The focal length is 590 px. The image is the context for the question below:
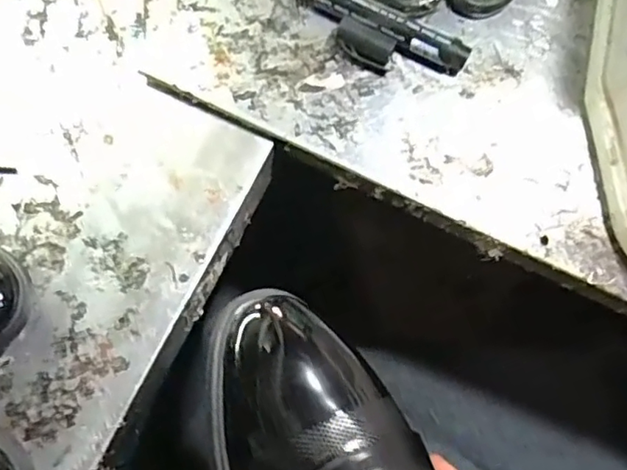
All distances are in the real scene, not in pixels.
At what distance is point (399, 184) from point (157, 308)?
15.9cm

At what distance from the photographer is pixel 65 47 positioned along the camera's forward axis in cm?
37.9

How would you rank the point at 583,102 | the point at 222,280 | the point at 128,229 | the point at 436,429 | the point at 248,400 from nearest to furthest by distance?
1. the point at 248,400
2. the point at 128,229
3. the point at 583,102
4. the point at 436,429
5. the point at 222,280

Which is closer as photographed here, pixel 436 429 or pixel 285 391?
pixel 285 391

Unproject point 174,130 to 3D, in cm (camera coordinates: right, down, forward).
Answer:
(-8.5, -6.3, 36.2)

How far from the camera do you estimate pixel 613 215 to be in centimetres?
35.1

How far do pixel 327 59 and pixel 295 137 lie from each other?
0.056m

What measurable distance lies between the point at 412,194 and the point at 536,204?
0.242ft

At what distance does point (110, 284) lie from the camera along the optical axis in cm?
33.4

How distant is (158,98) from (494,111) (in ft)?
0.680

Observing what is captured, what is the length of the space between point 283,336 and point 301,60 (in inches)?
7.61

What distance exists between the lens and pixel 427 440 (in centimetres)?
46.3

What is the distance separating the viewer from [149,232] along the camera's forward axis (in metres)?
0.343

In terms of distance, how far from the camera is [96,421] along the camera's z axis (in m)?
0.311

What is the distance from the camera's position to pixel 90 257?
33.8 cm

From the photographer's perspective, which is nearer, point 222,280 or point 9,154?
point 9,154

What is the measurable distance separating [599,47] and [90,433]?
37.8 cm

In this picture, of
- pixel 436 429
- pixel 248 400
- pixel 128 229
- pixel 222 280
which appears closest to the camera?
pixel 248 400

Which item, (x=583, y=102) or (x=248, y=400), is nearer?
(x=248, y=400)

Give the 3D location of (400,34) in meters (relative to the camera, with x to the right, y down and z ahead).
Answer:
(0.052, -0.119, 0.367)

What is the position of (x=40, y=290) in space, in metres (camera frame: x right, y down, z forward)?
(-0.157, 0.032, 0.329)

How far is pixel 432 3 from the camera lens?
0.378m

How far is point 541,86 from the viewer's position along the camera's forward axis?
0.381 meters
